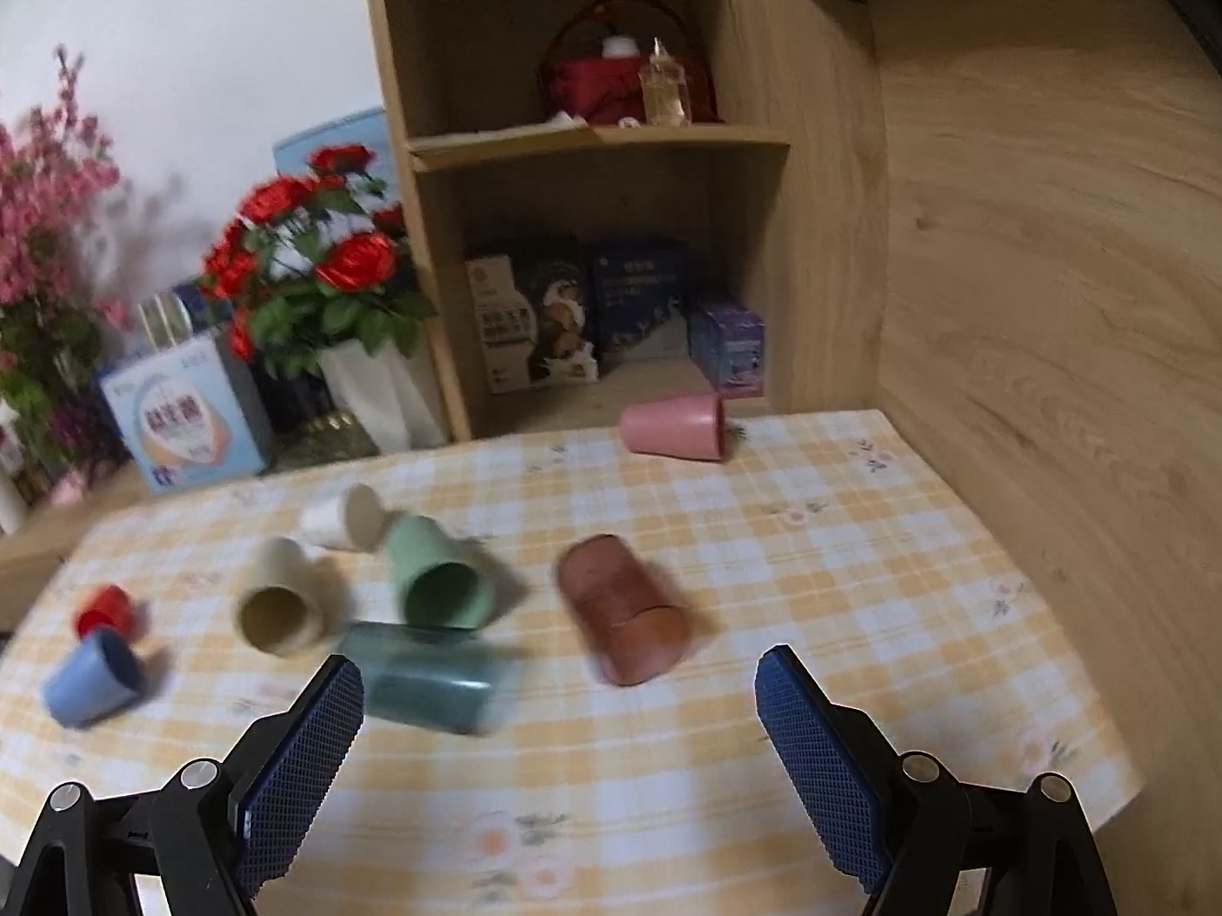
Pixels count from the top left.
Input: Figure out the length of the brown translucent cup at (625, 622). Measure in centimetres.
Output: That's around 10.8 cm.
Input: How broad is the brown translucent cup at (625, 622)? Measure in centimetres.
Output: About 6.2 cm across.
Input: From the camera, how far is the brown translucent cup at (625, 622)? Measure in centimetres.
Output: Close to 31.5 cm.
